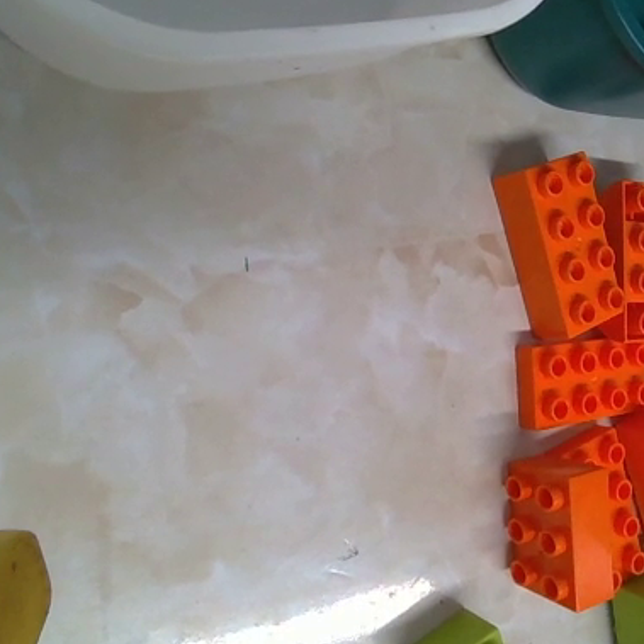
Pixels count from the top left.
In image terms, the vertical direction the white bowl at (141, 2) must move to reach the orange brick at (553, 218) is down.
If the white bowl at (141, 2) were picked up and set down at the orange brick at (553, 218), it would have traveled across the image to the right.
